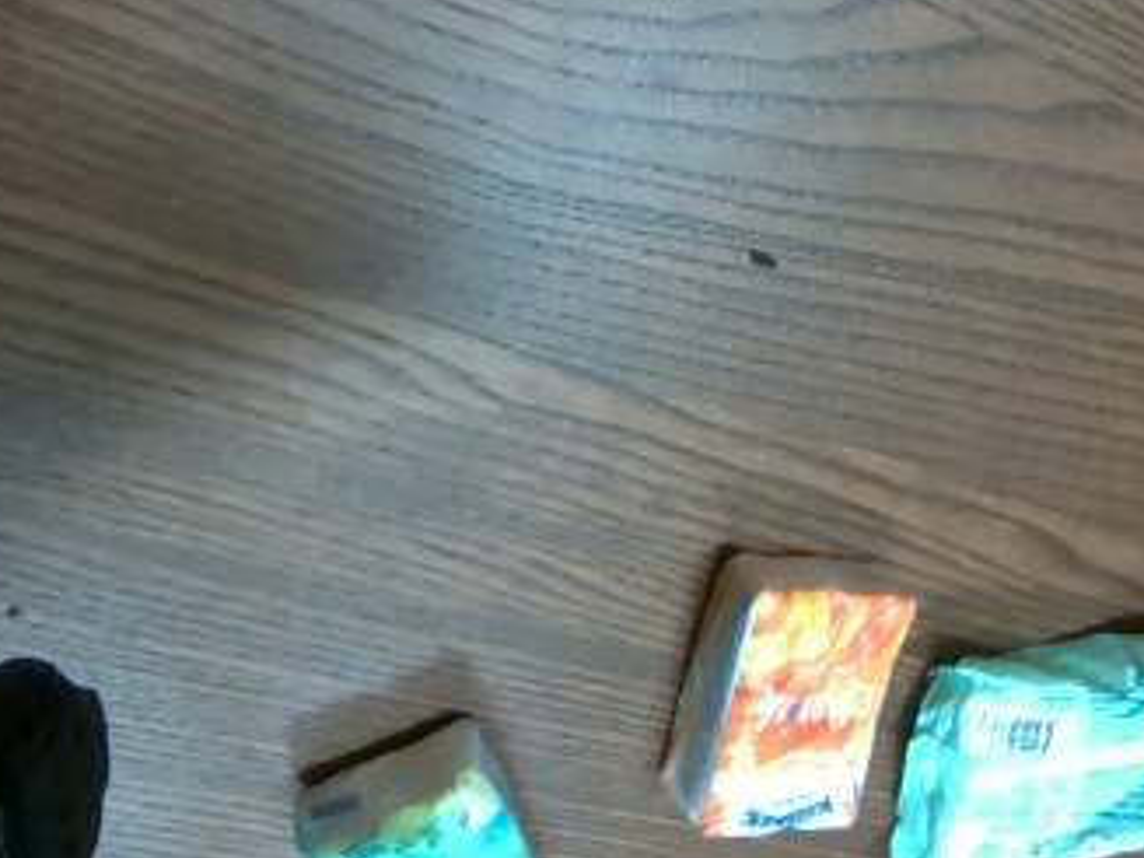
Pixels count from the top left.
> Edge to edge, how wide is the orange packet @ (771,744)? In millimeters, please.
55 mm
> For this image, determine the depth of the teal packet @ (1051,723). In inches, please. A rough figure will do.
13 in
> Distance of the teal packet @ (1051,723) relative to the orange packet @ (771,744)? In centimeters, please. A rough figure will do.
9 cm
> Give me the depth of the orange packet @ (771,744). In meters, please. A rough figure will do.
0.31 m
